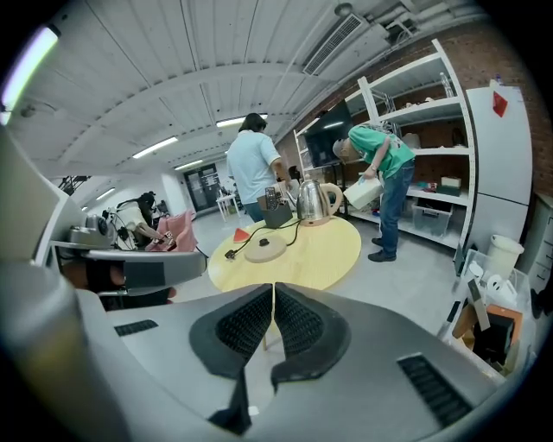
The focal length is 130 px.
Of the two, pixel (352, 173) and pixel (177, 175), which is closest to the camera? Pixel (352, 173).
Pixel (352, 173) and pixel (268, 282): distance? About 283.9 cm.
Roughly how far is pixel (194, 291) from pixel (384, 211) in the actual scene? About 216.5 cm.
